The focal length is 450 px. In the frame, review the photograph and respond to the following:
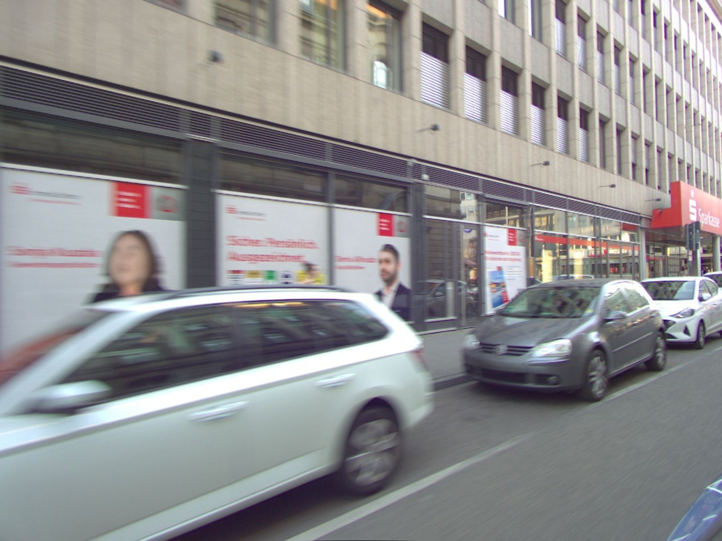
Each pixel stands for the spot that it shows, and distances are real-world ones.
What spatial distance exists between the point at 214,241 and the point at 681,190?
21.4 metres

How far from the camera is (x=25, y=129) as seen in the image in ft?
21.8

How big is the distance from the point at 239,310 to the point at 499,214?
13.2 meters

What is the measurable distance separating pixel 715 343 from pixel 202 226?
35.2ft

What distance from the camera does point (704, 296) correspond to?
31.6ft

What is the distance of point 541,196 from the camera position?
14141mm

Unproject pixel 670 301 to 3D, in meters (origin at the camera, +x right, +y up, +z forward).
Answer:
(6.58, -0.62, 9.51)

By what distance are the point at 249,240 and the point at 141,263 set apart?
1.78 metres

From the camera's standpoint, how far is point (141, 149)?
7711 mm

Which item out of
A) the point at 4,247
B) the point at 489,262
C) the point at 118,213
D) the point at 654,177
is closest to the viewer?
the point at 4,247

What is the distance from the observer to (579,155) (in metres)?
15.9

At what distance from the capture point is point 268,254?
313 inches

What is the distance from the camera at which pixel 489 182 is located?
12.5 m

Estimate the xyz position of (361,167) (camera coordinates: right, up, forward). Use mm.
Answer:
(0, 2022, 9146)

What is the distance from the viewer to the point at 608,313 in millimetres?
5987

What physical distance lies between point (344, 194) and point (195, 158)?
557 centimetres

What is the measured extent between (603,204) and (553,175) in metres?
4.26

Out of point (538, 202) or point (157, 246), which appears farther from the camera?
point (538, 202)

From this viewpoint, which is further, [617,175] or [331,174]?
[617,175]

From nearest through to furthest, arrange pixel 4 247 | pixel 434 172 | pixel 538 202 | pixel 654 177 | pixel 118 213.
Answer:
pixel 4 247 → pixel 118 213 → pixel 434 172 → pixel 538 202 → pixel 654 177

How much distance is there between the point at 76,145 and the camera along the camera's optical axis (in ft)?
24.7

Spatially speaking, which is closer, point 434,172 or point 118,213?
point 118,213

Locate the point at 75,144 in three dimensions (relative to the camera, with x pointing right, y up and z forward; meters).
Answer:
(-4.72, 2.01, 7.39)
